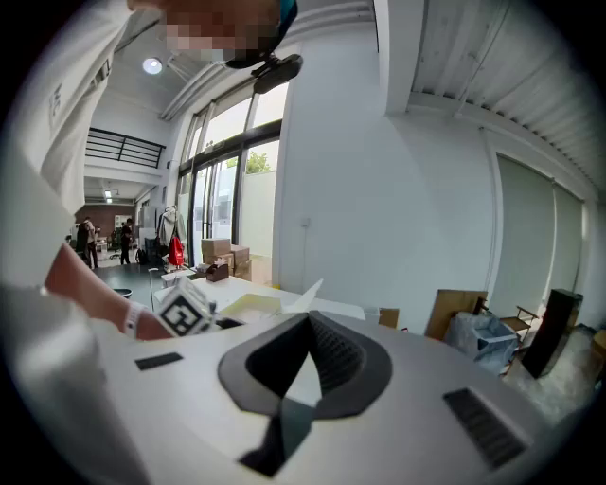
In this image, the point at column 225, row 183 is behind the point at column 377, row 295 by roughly 1.07 meters.
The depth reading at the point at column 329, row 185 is 1.30 meters.
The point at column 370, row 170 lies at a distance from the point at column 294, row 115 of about 1.18 meters.
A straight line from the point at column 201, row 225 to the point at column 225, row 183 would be 1.07 meters long.
